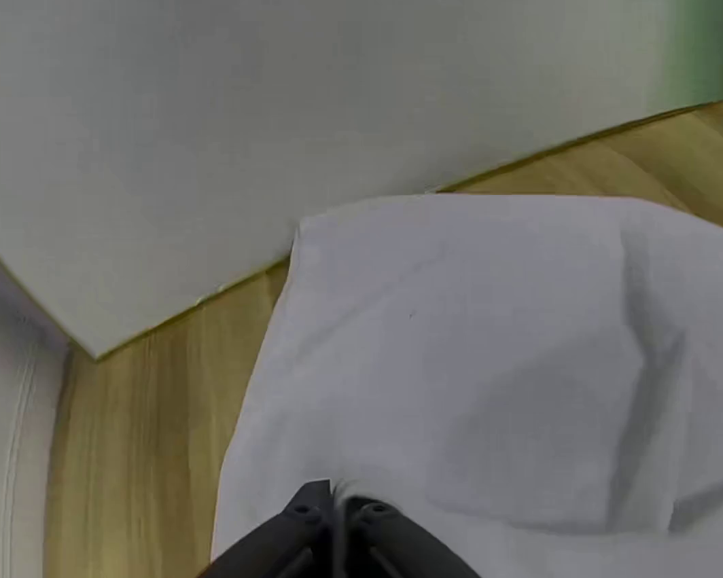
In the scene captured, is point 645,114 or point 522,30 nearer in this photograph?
point 522,30

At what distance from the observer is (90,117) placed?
0.215m

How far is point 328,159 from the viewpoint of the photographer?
0.966 feet

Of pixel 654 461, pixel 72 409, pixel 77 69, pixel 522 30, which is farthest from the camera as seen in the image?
pixel 72 409

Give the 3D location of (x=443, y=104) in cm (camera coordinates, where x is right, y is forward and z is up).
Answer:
(6.7, 29.0, 15.0)

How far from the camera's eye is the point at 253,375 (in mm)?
265

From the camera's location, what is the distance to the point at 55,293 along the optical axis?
0.280 m

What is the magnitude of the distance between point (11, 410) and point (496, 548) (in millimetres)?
410

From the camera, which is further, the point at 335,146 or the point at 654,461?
the point at 335,146

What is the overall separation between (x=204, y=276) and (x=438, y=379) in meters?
0.220

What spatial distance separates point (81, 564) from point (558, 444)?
1.160 ft

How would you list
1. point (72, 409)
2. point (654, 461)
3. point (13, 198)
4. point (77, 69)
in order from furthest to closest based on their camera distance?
point (72, 409), point (13, 198), point (77, 69), point (654, 461)

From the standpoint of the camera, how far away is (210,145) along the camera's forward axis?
0.259 m

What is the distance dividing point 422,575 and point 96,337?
37.9cm

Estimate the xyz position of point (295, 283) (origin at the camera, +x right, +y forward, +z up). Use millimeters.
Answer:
(-52, 299, 5)

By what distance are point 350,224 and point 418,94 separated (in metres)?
0.119

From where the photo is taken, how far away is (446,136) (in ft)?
1.007

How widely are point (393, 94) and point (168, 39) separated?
167 mm

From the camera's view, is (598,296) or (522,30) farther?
(522,30)

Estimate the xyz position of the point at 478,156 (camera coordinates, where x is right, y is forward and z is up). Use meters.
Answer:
(0.104, 0.326, 0.119)

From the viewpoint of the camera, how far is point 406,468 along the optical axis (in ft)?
0.621

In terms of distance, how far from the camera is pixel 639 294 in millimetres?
216

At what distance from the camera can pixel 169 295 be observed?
0.322 metres
